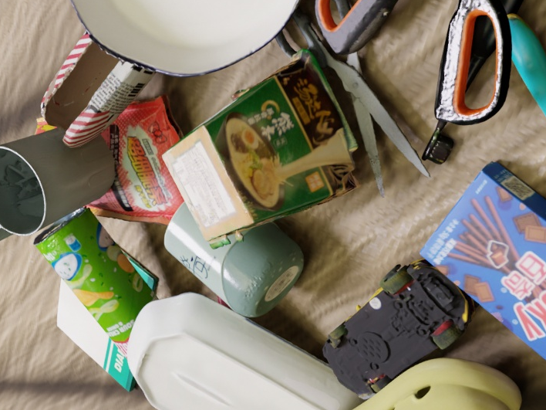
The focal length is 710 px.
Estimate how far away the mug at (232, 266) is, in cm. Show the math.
Edge pixels: (182, 204), (284, 296)
Actual span ≈ 12.6 cm
Apparent span = √((284 - 182)² + (296 - 204)²) = 137 px
Depth = focal length · actual span / apparent span = 710 · 12.6 / 137 = 65.3 cm
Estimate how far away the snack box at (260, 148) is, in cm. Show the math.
Edge pixels: (180, 195), (343, 114)
Actual span ≈ 14.1 cm
Apparent span = √((343 - 180)² + (195 - 114)²) = 182 px
Depth = focal length · actual span / apparent span = 710 · 14.1 / 182 = 55.0 cm
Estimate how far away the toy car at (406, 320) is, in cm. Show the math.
Edge pixels: (448, 278), (344, 386)
Actual span ≈ 12.3 cm
Apparent span = √((448 - 344)² + (386 - 278)²) = 150 px
Depth = focal length · actual span / apparent span = 710 · 12.3 / 150 = 58.2 cm
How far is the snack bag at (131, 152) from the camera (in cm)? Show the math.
Edge pixels: (136, 101), (136, 222)
Actual span ≈ 12.3 cm
Apparent span = 222 - 101 = 121 px
Depth = focal length · actual span / apparent span = 710 · 12.3 / 121 = 72.2 cm
